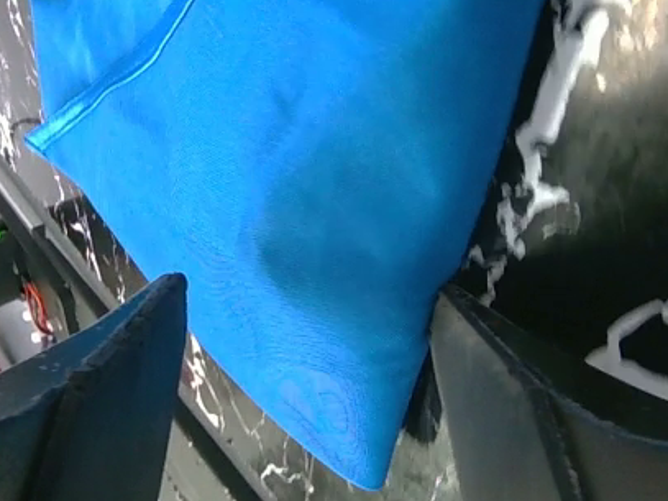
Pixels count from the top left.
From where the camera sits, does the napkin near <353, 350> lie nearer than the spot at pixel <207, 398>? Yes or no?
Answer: Yes.
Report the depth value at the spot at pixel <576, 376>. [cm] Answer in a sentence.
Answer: In camera coordinates, the spot at pixel <576, 376> has a depth of 9.0 cm.
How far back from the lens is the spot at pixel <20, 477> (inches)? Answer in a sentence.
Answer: Along the camera's viewing axis, the spot at pixel <20, 477> is 2.7 in out.
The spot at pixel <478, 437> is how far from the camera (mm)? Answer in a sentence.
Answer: The z-distance from the camera to the spot at pixel <478, 437> is 112 mm.
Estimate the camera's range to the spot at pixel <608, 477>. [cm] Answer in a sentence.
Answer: Relative to the camera, the spot at pixel <608, 477> sits at a depth of 6.3 cm.
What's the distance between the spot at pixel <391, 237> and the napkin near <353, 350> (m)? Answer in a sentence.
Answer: Taking depth into account, the spot at pixel <391, 237> and the napkin near <353, 350> are 0.034 m apart.
